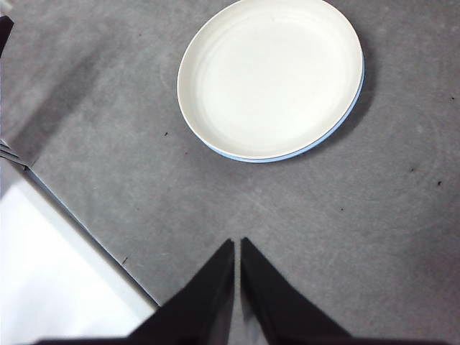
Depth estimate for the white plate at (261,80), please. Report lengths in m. about 0.381 m
